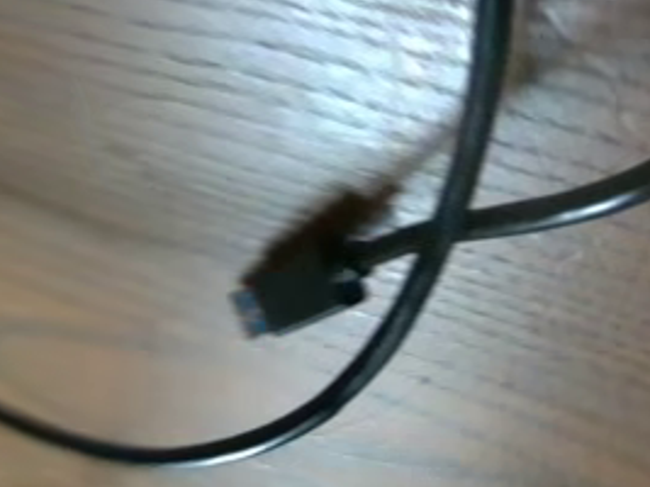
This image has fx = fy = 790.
Guess how far the surface at x=312, y=49 is from the lens.
Answer: About 128 mm
When you look at this photo, can you tell me which of the two, the surface at x=334, y=8 or the surface at x=6, y=351, is positioned farther away from the camera that took it?
Answer: The surface at x=6, y=351
distance camera the surface at x=71, y=485
Answer: About 311 mm
